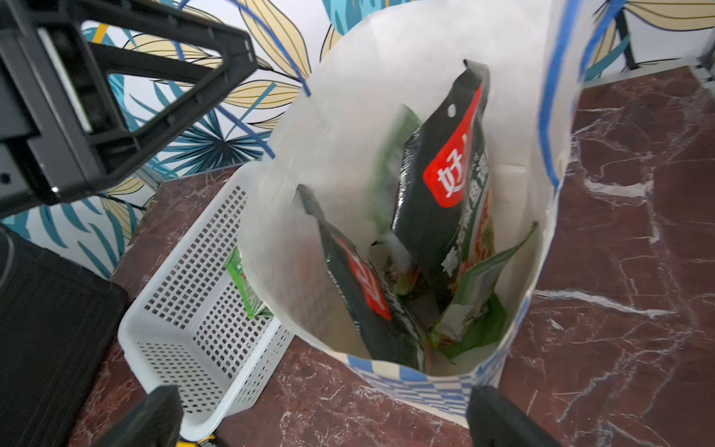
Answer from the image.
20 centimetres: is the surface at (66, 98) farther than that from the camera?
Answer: no
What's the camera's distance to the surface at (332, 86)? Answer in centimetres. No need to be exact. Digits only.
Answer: 31
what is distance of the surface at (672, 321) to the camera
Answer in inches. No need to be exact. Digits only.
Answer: 14
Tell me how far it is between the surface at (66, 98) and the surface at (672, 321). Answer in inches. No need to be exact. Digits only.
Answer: 20
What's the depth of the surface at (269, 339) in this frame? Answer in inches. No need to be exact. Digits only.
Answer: 14
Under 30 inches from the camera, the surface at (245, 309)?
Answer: yes
